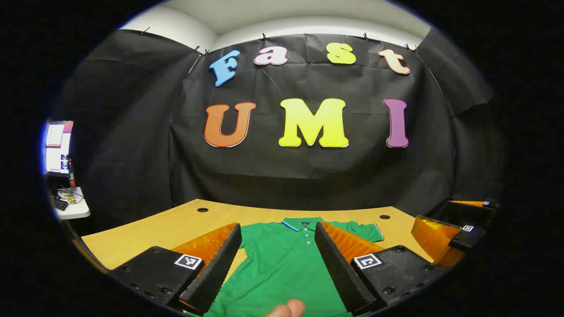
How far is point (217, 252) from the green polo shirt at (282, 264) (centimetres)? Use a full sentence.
A string stretched from point (217, 252) to the green polo shirt at (282, 264) would measure 27.9 centimetres.
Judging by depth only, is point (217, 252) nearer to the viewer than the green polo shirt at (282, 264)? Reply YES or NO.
YES.
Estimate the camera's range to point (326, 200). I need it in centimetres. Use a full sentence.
In this image, the depth of point (326, 200) is roughly 60.9 centimetres.
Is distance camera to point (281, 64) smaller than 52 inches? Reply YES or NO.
YES.
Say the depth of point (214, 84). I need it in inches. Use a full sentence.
In camera coordinates, point (214, 84) has a depth of 27.0 inches.
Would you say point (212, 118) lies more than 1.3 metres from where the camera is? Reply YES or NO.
NO.
